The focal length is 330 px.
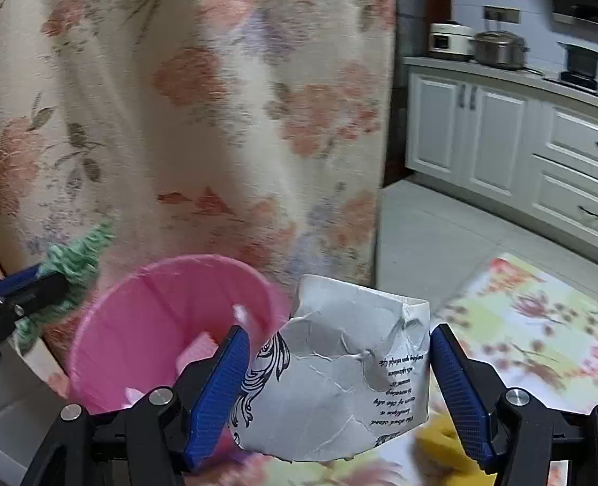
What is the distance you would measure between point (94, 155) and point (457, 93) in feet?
5.42

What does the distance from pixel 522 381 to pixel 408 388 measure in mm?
273

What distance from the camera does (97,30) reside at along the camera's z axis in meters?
0.24

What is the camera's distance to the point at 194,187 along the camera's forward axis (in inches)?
15.05

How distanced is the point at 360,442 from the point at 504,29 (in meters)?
2.24

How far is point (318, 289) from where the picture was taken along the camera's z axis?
0.339ft

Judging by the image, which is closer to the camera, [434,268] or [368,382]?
[368,382]

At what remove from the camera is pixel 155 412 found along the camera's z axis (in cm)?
7.0

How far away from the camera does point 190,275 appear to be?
1.295 ft

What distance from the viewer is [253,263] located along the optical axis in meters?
0.45

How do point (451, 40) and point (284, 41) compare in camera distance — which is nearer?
point (284, 41)

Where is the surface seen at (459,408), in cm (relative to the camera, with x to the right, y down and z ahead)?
(4.4, 4.7, 7.7)

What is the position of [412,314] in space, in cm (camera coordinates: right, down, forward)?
(3.6, 2.3, 10.0)

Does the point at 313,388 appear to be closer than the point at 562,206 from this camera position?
Yes

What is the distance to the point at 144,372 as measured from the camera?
15.53 inches

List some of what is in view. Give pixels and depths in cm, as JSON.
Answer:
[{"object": "pink bin", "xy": [145, 319], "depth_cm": 39.3}, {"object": "crumpled white paper cup", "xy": [344, 394], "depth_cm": 9.4}]

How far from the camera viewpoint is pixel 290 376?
0.321 ft

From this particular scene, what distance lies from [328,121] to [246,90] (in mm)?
161
